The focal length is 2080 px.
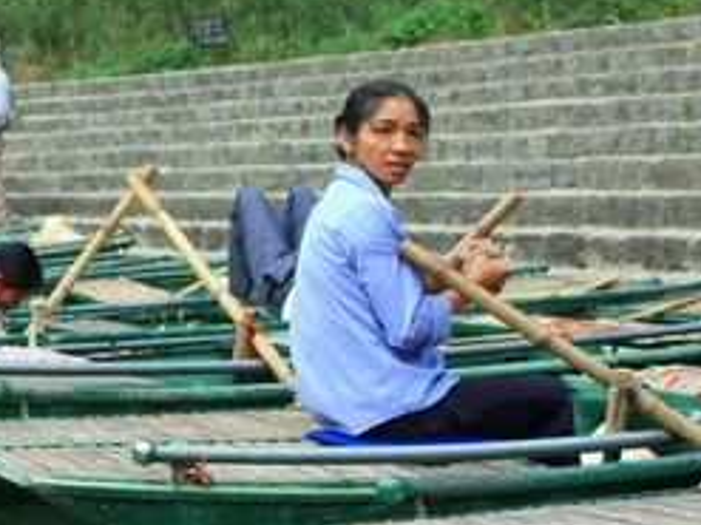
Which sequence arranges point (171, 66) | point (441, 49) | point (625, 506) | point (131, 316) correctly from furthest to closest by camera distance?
point (171, 66) → point (441, 49) → point (131, 316) → point (625, 506)

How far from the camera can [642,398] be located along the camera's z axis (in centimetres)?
472

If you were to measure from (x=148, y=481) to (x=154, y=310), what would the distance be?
357cm

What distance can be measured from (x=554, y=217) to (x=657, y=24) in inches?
68.2

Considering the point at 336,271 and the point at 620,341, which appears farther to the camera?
the point at 620,341

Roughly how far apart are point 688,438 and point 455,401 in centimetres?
57

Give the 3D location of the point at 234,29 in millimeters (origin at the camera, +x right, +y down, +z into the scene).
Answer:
(-982, -1966, 17475)

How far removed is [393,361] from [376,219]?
38 cm

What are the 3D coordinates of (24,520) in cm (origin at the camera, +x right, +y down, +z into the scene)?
(-102, 81, 648)

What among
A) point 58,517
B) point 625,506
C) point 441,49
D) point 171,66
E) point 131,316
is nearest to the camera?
point 625,506

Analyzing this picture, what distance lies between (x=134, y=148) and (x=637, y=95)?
4.46m

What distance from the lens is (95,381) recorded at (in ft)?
20.9

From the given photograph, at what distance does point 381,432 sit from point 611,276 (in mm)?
4213

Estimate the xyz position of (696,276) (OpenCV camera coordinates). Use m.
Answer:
(1.50, 0.06, 9.08)

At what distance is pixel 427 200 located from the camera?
36.8 feet

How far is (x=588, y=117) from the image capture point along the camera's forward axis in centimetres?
1117

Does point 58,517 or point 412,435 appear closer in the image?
point 412,435

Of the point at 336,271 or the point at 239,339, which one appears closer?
the point at 336,271

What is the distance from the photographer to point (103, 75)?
55.7 feet

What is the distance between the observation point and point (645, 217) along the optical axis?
9.81 meters

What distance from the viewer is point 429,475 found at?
4.44 m

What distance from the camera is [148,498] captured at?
480cm

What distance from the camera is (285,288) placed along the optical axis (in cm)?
792
